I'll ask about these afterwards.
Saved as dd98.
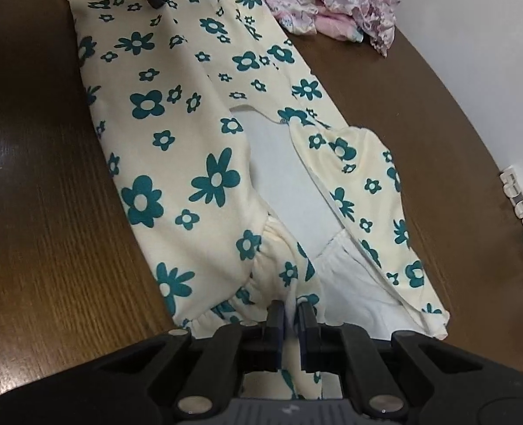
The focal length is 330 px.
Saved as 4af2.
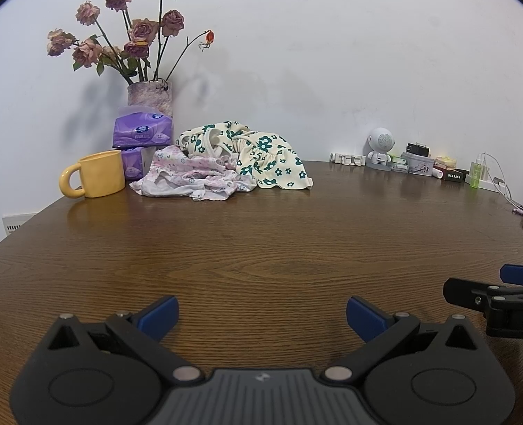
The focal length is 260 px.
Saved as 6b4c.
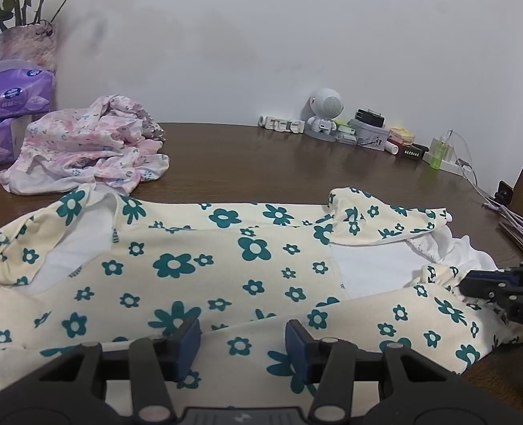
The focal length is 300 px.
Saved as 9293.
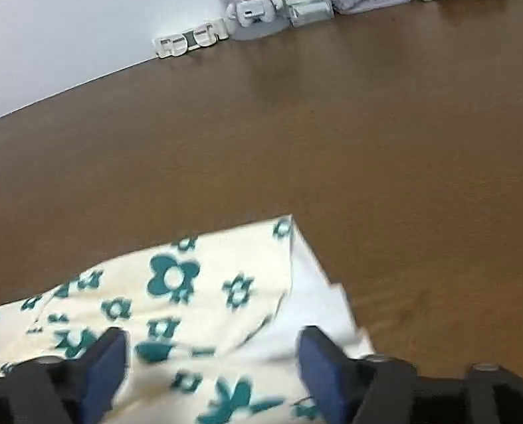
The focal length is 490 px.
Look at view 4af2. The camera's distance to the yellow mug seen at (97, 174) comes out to 17 inches.
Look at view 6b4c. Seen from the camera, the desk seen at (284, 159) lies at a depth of 20 inches.
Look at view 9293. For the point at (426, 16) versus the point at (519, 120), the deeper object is the point at (426, 16).
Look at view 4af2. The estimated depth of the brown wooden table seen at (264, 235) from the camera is 11 inches.
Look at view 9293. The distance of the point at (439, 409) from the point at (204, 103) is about 17 inches.
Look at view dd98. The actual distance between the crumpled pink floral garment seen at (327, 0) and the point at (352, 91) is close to 6 inches.
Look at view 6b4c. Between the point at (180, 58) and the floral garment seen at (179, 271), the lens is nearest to the floral garment seen at (179, 271).
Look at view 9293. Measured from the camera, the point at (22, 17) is 25 inches away.
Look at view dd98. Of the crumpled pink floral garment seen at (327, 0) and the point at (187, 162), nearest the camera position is the point at (187, 162).
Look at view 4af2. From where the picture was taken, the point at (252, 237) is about 11 inches away.
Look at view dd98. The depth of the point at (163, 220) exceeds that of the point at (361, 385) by 5 inches.
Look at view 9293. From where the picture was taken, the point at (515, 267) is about 8 inches away.
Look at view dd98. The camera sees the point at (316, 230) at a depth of 10 inches.
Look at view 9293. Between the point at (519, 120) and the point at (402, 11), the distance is 13 inches.
